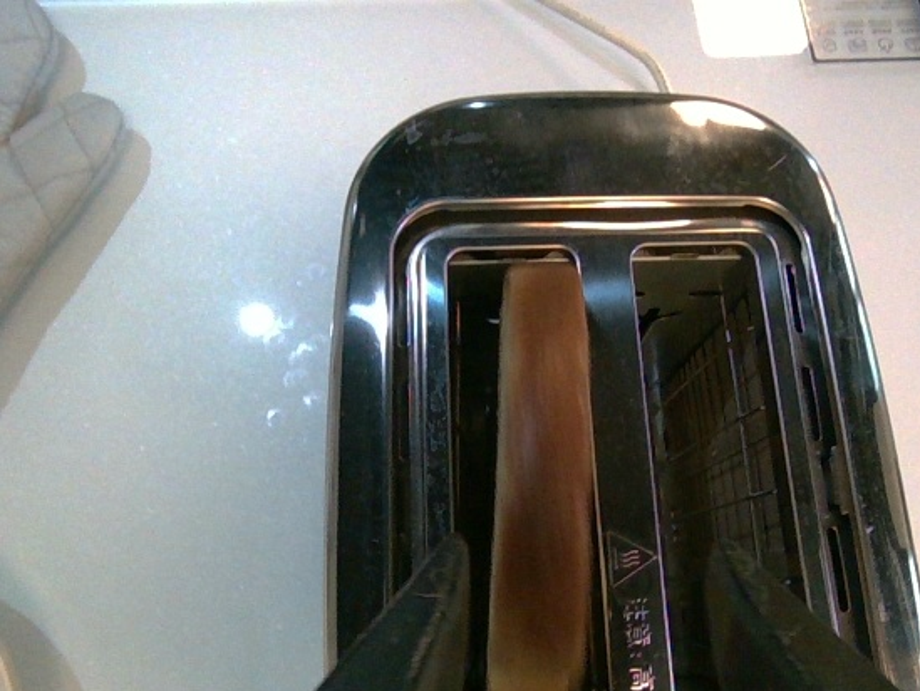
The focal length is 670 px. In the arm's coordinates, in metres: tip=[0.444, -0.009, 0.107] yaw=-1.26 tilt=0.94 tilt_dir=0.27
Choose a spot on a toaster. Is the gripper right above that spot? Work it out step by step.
Toaster: at (382, 235)
Where the gripper would land: (553, 606)
Offset right in the image ≈ -0.049 m
Offset up in the image ≈ 0.101 m
Image right, in the arm's axes = (cos(yaw), sin(yaw)) = (cos(-1.26), sin(-1.26)) = (0.306, -0.952)
Image up, in the arm's axes = (-sin(yaw), cos(yaw)) = (0.952, 0.306)
Move = offset right × image right + offset up × image up = -0.049 × (0.306, -0.952) + 0.101 × (0.952, 0.306) = (0.081, 0.078) m
Goal = tip + move = (0.444, -0.009) + (0.081, 0.078) = (0.525, 0.069) m
Distance to move = √(0.081² + 0.078²) = 0.112 m
Lined up (within 0.02 m)? 0.112 ≥ 0.02, so no
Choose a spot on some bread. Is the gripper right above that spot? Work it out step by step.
Bread: at (540, 487)
Where the gripper would land: (553, 606)
Offset right in the image ≈ -0.004 m
Offset up in the image ≈ 0.027 m
Image right, in the arm's axes = (cos(yaw), sin(yaw)) = (cos(-1.26), sin(-1.26)) = (0.306, -0.952)
Image up, in the arm's axes = (-sin(yaw), cos(yaw)) = (0.952, 0.306)
Move = offset right × image right + offset up × image up = -0.004 × (0.306, -0.952) + 0.027 × (0.952, 0.306) = (0.024, 0.012) m
Goal = tip + move = (0.444, -0.009) + (0.024, 0.012) = (0.468, 0.003) m
Distance to move = √(0.024² + 0.012²) = 0.027 m
Lined up (within 0.02 m)? 0.027 ≥ 0.02, so no
